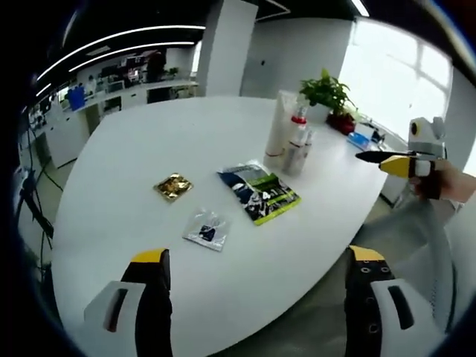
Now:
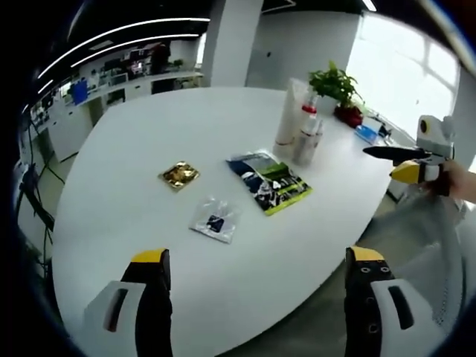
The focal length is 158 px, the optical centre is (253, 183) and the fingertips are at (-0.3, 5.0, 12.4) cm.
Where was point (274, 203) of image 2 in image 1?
[263, 213]
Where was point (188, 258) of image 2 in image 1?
[182, 265]
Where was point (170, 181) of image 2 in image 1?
[165, 192]
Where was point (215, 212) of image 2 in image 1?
[207, 222]
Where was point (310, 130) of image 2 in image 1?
[299, 141]
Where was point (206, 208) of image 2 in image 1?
[198, 219]
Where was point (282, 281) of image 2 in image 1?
[271, 286]
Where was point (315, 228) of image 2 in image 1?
[304, 236]
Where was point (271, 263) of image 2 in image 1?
[261, 270]
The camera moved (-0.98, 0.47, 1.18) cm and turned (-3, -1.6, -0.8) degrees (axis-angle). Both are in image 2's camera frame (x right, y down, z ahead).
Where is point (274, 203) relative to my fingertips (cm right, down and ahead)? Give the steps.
Match in image 1: (263, 213)
Lens distortion: small
Without the rotation = (263, 213) rotated by (3, 1.6, 0.8) degrees = (267, 205)
Parallax in x = 267 - 274 = -7 px, too small to triangulate
Depth ≈ 25.8 cm
Right of the camera = (x - centre x) * depth / focal length = (274 - 253) * 25.8 / 158 = 3.4 cm
Down from the camera = (y - centre y) * depth / focal length = (203 - 183) * 25.8 / 158 = 3.3 cm
From the fingertips = (right, down, depth) - fingertips = (3.4, 3.3, 25.8) - (-0.3, 5.0, 12.4) = (3.7, -1.7, 13.4) cm
If I closed now, would that point be between the fingertips? no
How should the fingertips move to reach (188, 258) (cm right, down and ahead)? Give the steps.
Match in image 1: (182, 265)
Lens distortion: too large to triangulate
Depth ≈ 16.8 cm
Right of the camera ≈ -8.1 cm
Down from the camera ≈ 9.3 cm
From the fingertips = (right, down, depth) - fingertips = (-8.1, 9.3, 16.8) - (-0.3, 5.0, 12.4) = (-7.8, 4.3, 4.4) cm
If I closed now, would that point be between the fingertips? no
